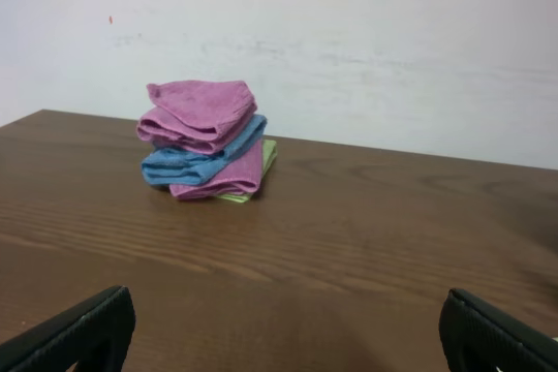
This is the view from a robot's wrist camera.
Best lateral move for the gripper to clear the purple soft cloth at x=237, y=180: right.
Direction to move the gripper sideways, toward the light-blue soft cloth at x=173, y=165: left.
